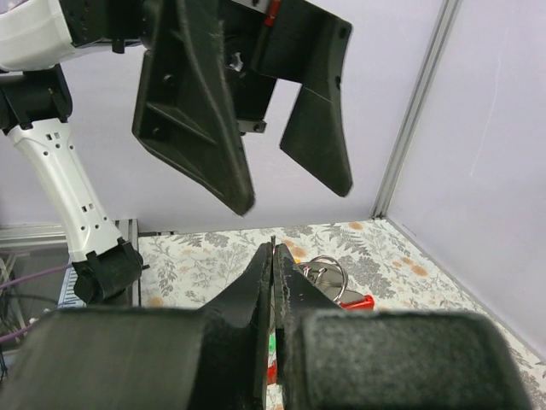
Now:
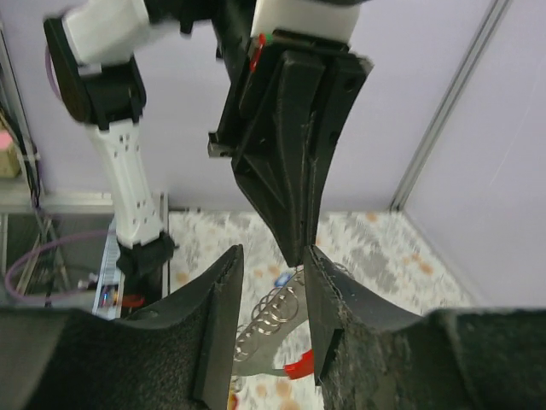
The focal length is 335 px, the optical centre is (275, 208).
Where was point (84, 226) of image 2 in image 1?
[42, 259]
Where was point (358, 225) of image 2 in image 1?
[343, 234]
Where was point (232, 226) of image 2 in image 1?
[209, 246]
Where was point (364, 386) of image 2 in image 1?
on the gripper
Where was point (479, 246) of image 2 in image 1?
[469, 240]
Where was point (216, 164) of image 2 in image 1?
[187, 182]
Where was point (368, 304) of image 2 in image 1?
on the gripper
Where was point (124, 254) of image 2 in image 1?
[81, 275]
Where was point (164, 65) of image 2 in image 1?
[123, 77]
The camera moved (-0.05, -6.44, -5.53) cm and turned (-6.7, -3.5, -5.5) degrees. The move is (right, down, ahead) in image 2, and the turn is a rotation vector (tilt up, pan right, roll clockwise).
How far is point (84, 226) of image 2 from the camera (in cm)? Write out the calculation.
Same point in image 1: (42, 259)
Lens distortion: small
Without the rotation = (42, 259) rotated by (6.7, 3.5, 5.5) degrees = (71, 198)
Shift in y = 198 - 226 = -28 px
Pixels from centre = 198 - 208 = -10 px
Depth = (focal length * move down - pixels from centre * move ahead) / shift = (335 * (-6.44) - (-10) * (-5.53)) / (-28) = (-2157.4 - 55.3) / (-28) = -2212.7 / (-28) = 79.0 cm
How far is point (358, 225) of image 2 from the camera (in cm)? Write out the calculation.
Same point in image 1: (343, 234)
Lens distortion: small
Without the rotation = (343, 234) rotated by (6.7, 3.5, 5.5) degrees = (363, 202)
Shift in y = 202 - 225 = -23 px
Pixels from centre = 202 - 208 = -6 px
Depth = (focal length * move down - pixels from centre * move ahead) / shift = (335 * (-6.44) - (-6) * (-5.53)) / (-23) = (-2157.4 - 33.18) / (-23) = -2190.58 / (-23) = 95.2 cm
